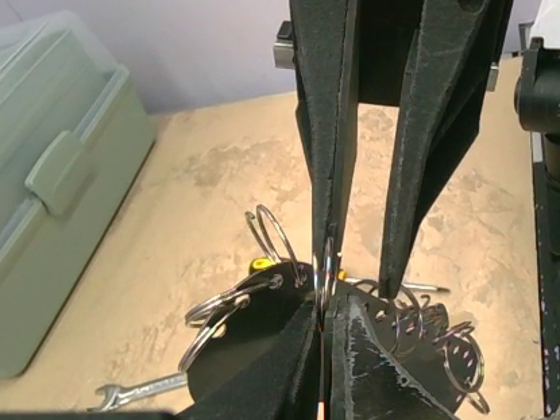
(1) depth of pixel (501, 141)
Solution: around 610 mm
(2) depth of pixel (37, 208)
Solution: around 660 mm
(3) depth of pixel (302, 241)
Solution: around 625 mm
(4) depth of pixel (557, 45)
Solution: around 428 mm
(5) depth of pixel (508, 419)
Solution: around 407 mm
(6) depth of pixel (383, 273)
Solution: around 147 mm
